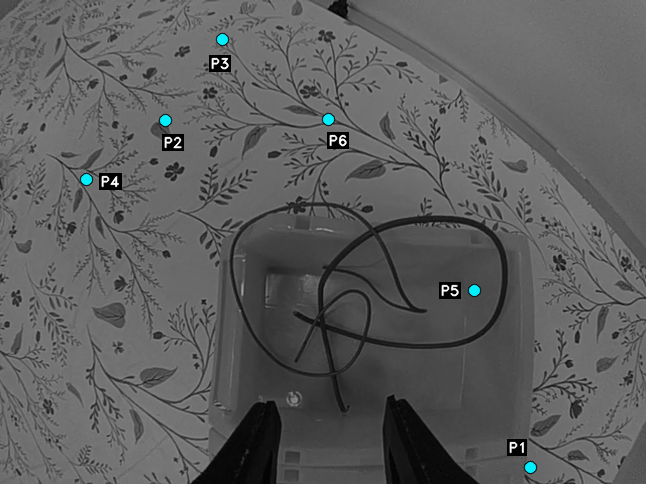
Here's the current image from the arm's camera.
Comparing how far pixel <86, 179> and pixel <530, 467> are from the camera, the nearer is pixel <530, 467>.
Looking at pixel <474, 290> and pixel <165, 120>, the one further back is pixel <165, 120>.
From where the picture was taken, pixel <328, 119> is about 271 mm away.
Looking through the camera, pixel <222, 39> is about 297 mm away.
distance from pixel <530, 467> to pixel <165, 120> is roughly 427 mm
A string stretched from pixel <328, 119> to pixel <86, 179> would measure 224 mm.
